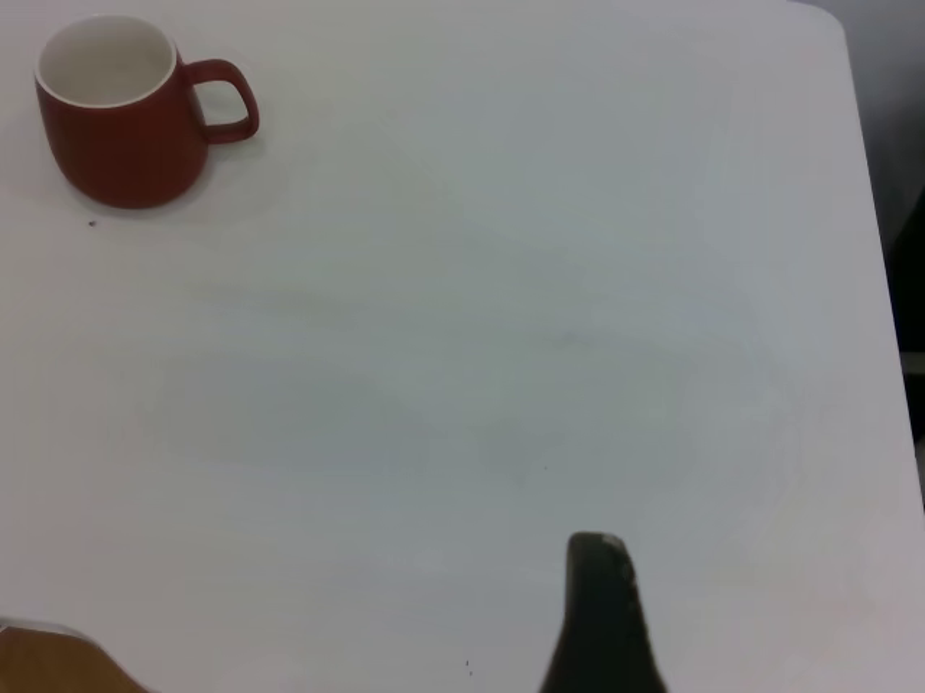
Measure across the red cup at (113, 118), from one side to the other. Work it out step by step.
Physical span ~ 10.2 cm
Opposite edges: (58, 165), (183, 60)
Span in the image = sqrt((183 - 58)**2 + (165 - 60)**2) = 163 px
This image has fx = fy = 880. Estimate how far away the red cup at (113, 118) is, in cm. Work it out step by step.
Distance = focal length * physical span / span in the image = 880 * 10.2 / 163 = 55.1 cm
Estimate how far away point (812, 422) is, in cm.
52.7
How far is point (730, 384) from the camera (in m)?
0.536
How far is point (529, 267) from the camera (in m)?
0.569
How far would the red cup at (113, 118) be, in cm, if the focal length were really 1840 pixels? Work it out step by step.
Distance = focal length * physical span / span in the image = 1840 * 10.2 / 163 = 115.1 cm
